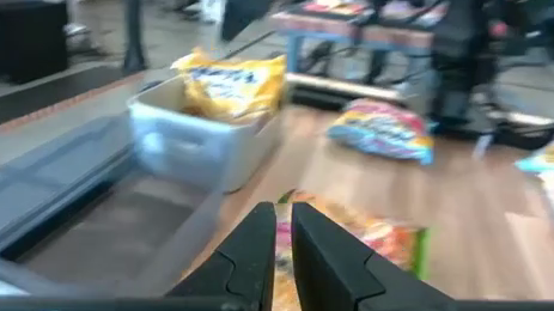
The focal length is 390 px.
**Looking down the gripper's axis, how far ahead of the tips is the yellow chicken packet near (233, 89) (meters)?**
0.391

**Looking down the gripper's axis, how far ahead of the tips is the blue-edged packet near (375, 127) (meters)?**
0.411

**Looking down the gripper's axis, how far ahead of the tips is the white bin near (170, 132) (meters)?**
0.265

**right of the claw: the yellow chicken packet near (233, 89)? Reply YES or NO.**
NO

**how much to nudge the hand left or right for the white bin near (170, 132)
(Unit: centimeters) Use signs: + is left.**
9.0

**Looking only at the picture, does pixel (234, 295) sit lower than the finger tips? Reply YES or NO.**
YES

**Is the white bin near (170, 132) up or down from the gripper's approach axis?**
down

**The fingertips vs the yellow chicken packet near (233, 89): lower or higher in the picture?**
lower

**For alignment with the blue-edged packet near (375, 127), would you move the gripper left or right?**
right

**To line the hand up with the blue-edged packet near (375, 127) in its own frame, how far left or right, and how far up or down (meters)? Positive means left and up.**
-0.156, -0.090

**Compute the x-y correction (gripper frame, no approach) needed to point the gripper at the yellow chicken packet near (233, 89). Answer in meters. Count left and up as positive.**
0.034, -0.035

